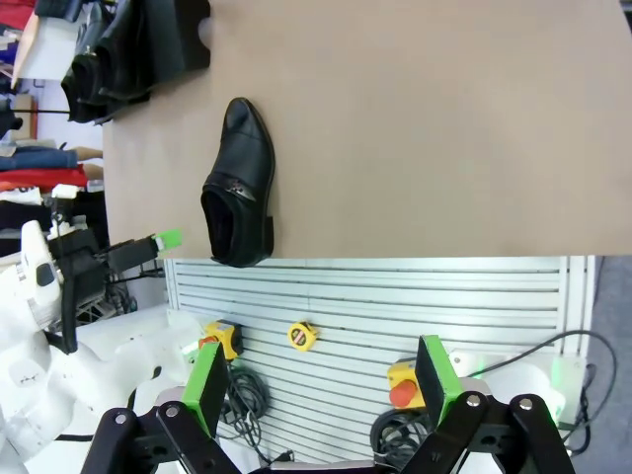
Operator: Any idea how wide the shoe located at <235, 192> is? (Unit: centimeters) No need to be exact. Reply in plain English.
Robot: Around 10 cm across.
